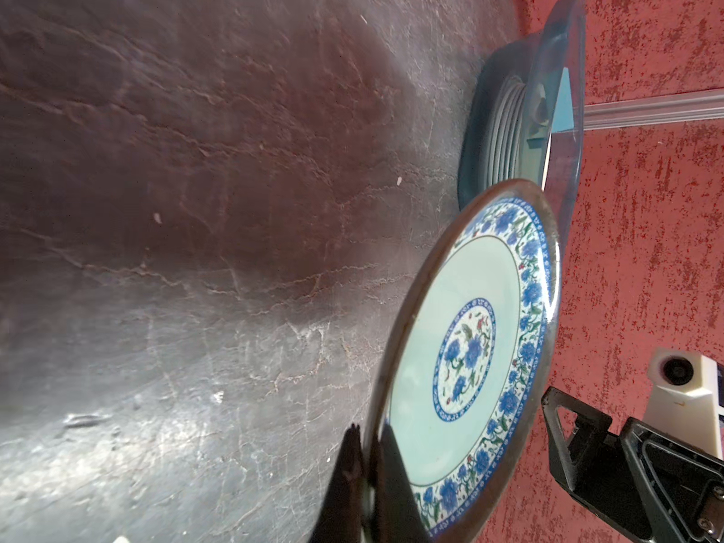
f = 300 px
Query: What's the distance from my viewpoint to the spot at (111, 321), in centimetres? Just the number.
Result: 11.0
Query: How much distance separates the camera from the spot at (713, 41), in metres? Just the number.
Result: 0.412
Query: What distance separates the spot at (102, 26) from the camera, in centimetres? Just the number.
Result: 9.6
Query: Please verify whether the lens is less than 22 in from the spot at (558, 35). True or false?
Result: True
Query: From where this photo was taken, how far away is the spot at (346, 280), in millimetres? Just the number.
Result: 208
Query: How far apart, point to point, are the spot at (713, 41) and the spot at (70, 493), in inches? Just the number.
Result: 29.9
